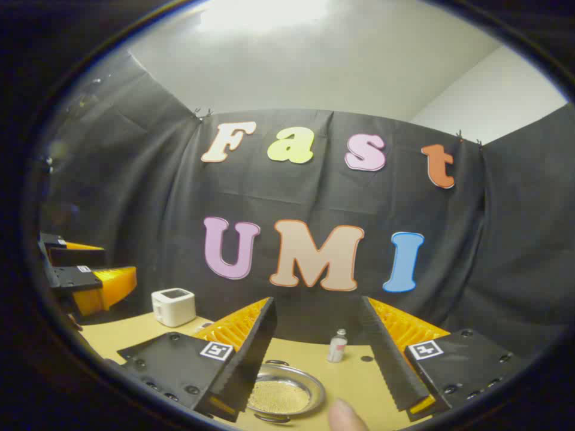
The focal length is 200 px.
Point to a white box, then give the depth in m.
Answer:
(173, 306), 0.625 m

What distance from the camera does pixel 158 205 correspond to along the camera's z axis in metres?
0.80

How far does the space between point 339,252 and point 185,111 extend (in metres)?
1.22

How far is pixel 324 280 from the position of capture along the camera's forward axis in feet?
2.45

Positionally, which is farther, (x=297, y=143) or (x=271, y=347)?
(x=297, y=143)

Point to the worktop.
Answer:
(350,374)

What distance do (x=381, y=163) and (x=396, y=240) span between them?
0.42 metres

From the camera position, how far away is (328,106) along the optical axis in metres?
1.50

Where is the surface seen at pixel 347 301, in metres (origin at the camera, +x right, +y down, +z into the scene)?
(0.245, 0.424, 0.716)

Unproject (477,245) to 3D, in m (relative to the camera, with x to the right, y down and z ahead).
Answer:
(0.946, 0.173, 0.602)

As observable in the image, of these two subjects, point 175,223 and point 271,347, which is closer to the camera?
point 271,347

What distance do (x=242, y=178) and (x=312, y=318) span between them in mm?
767

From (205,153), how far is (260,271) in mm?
679

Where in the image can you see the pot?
[284, 392]

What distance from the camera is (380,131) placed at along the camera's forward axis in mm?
828

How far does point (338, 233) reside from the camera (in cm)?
77.5

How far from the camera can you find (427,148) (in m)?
0.76

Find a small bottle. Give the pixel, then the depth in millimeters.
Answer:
(336, 346), 527 millimeters

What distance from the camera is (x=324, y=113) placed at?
0.89 metres

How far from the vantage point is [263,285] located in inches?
30.71
